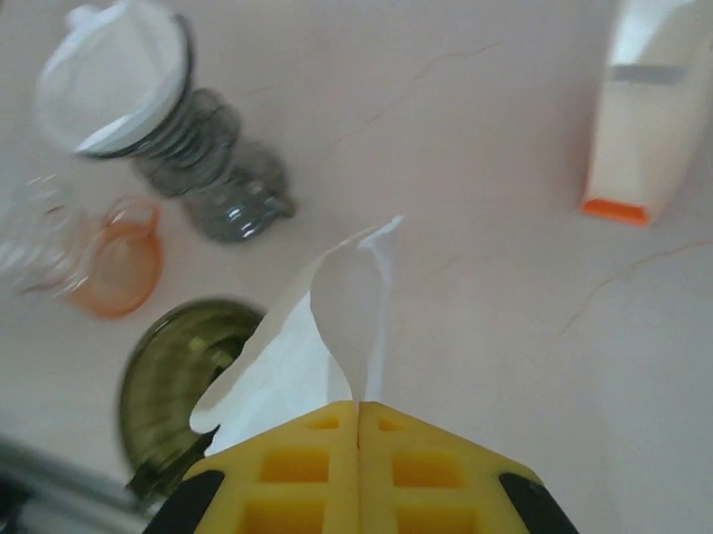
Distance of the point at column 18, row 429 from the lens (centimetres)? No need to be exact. Around 44 cm.
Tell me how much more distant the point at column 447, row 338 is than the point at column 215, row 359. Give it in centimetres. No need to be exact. Around 11 cm.
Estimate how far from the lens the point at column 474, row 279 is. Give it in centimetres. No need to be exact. Around 37 cm.
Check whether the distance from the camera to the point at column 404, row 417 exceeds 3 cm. Yes.
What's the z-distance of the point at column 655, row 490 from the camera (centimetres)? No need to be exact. Around 30 cm.
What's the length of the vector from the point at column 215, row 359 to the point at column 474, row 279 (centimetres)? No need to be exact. Around 22 cm.
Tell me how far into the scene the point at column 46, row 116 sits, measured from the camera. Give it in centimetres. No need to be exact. Around 29 cm.
